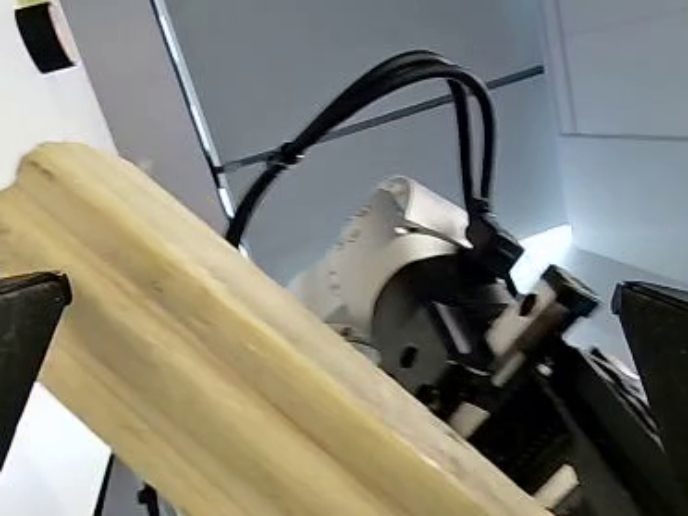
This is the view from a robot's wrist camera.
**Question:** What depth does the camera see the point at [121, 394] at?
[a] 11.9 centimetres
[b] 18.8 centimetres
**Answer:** a

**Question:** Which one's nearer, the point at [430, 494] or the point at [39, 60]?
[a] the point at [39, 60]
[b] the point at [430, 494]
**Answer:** b

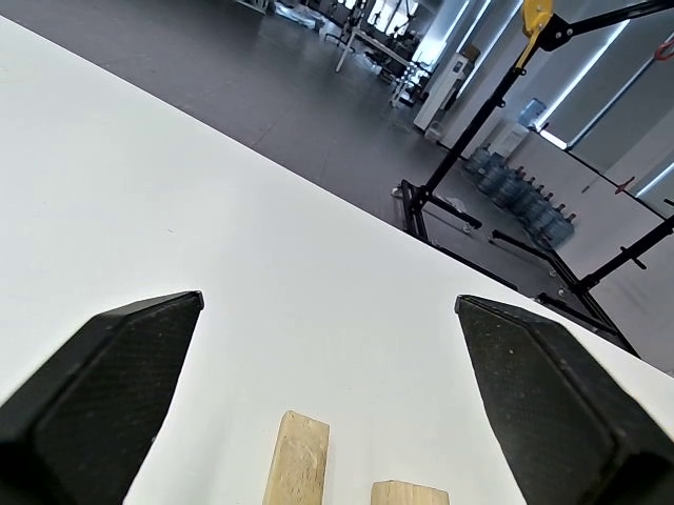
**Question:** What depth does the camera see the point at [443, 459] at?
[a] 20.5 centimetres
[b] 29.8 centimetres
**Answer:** a

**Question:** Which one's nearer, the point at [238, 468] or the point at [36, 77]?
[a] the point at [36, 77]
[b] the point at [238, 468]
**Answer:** b

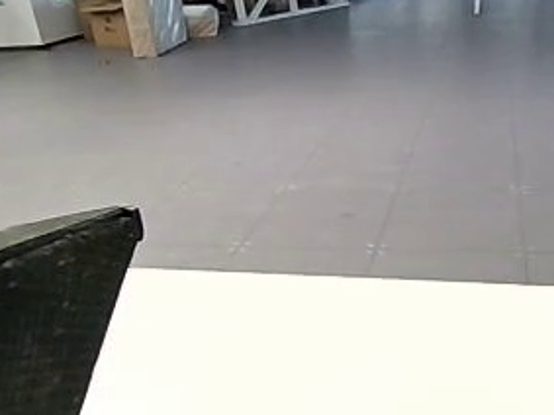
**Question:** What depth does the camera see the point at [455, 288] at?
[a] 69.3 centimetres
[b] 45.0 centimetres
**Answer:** b

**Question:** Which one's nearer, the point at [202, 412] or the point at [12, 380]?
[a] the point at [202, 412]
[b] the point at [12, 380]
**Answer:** b

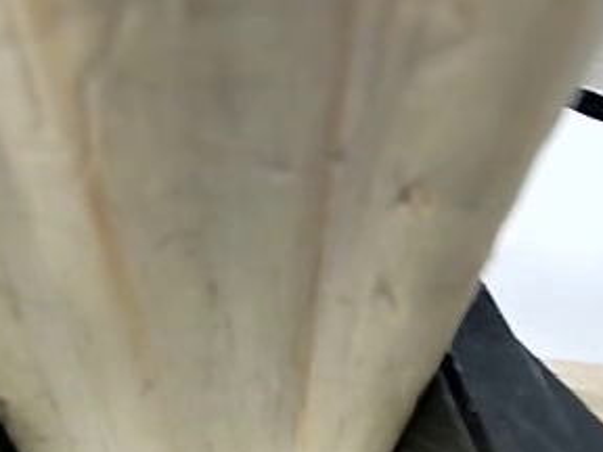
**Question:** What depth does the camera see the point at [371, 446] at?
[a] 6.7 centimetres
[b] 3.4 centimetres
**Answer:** a

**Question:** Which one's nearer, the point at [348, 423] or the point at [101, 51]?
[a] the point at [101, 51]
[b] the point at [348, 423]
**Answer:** a

